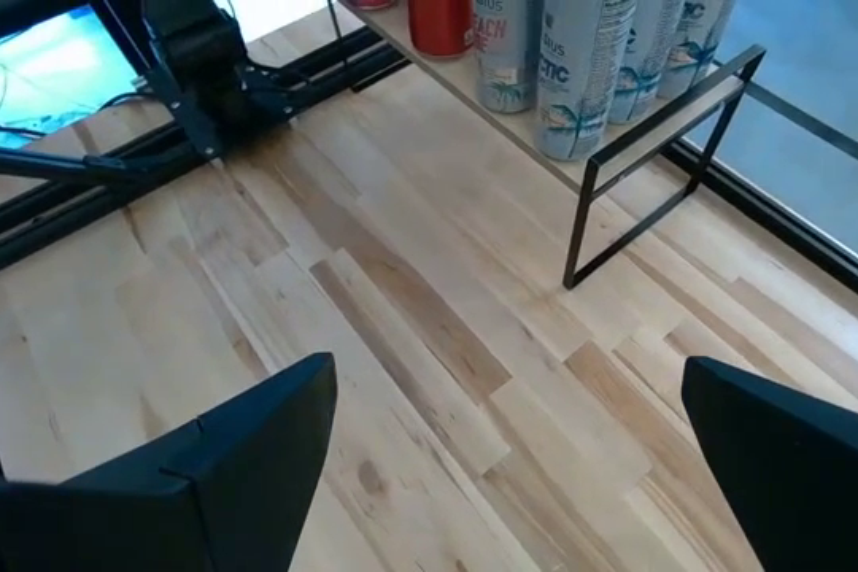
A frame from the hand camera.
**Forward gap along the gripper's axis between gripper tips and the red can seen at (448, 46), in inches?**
Roughly 17 in.

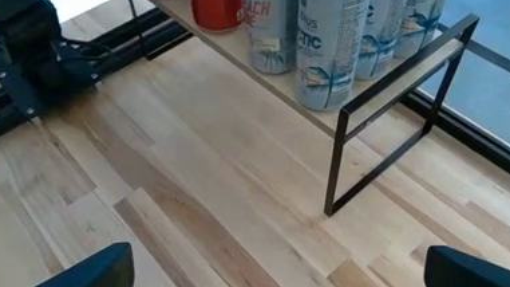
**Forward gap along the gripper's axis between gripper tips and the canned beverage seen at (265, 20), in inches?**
Roughly 13 in.

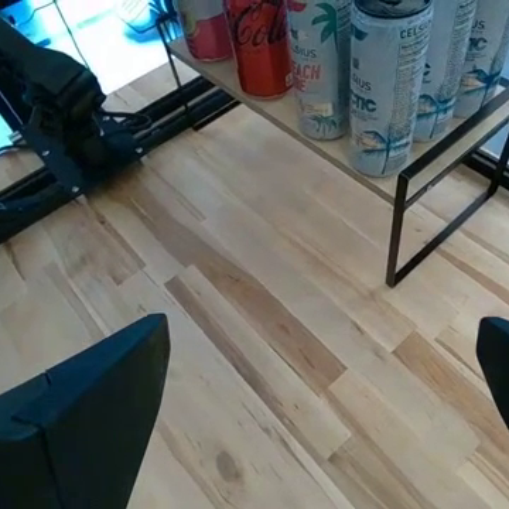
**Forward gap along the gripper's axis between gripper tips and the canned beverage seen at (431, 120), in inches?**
Roughly 14 in.

